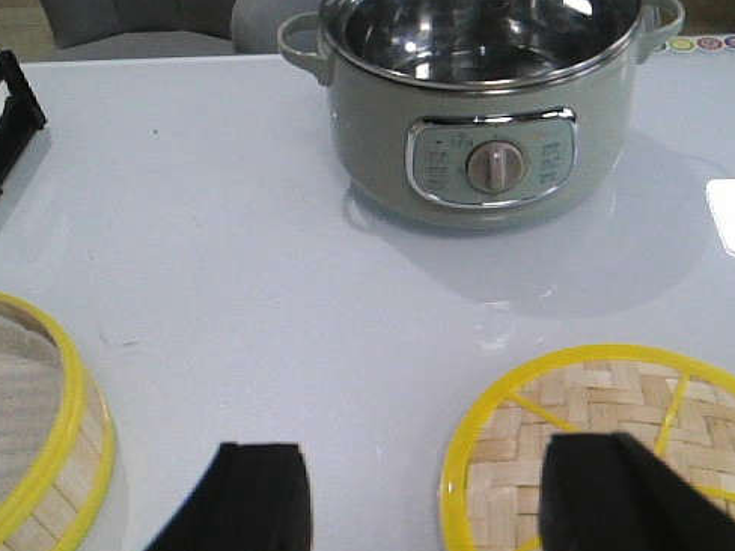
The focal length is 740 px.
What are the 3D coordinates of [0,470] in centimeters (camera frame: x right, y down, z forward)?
(-21.2, 11.3, 44.4)

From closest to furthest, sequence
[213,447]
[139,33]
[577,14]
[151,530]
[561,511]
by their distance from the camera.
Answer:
[561,511] < [151,530] < [213,447] < [577,14] < [139,33]

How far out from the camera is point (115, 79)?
80.2 cm

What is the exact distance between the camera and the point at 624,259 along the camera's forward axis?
0.561m

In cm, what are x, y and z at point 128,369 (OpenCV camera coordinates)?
(-16.6, 6.6, 52.9)

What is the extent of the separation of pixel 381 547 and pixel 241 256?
26.8 cm

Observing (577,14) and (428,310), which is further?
(577,14)

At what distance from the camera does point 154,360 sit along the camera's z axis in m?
0.532

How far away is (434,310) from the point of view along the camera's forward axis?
0.542m

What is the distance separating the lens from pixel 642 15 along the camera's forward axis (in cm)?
53.0

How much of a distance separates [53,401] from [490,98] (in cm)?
33.7

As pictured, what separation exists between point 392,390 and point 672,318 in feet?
0.679

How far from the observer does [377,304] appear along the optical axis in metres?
0.550

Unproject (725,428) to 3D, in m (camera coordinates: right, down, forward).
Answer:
(0.207, 0.089, 0.421)

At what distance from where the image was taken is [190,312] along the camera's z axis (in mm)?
562

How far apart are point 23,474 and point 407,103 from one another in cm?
32.9

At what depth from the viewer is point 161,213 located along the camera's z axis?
0.646 meters

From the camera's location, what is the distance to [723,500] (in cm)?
38.3

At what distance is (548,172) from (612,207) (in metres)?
0.109

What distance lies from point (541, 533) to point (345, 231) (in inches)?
19.96

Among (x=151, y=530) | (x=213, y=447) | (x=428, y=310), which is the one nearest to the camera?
(x=151, y=530)

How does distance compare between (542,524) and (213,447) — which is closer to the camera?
(542,524)
